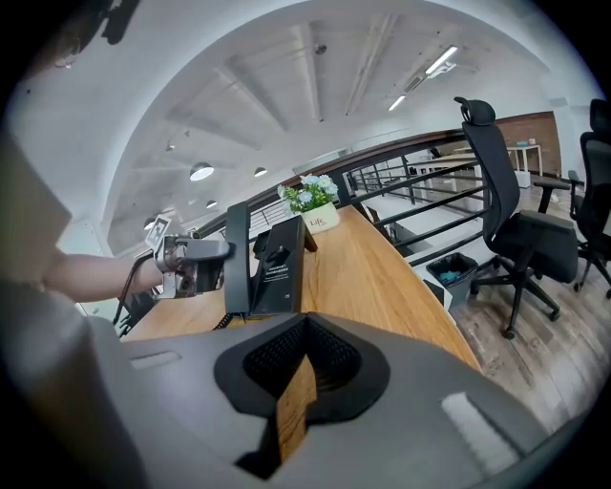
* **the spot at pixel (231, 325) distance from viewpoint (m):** 0.213
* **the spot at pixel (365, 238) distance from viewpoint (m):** 0.310
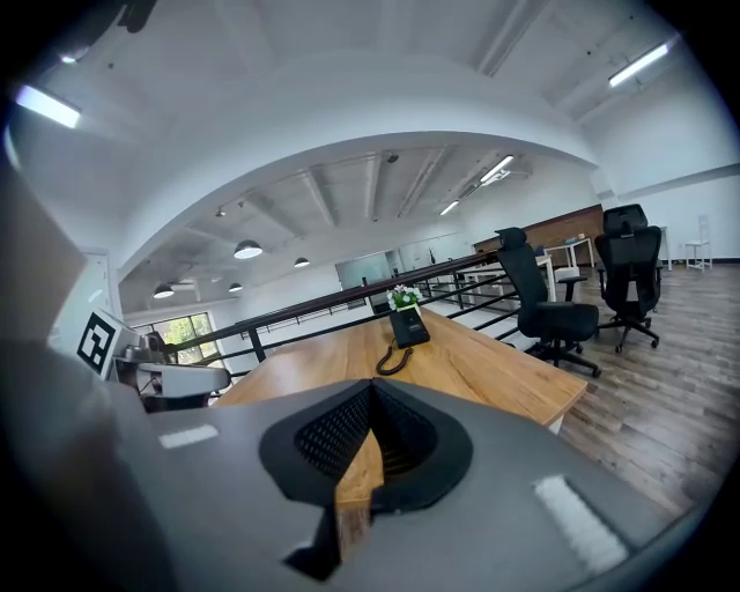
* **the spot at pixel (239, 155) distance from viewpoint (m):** 1.073
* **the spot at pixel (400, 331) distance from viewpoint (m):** 0.656
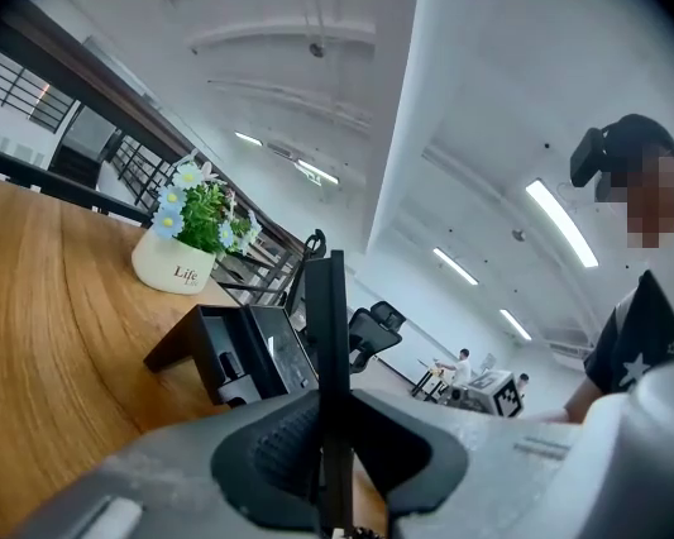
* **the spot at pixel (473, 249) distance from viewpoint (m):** 3.705
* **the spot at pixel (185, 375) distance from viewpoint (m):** 0.136
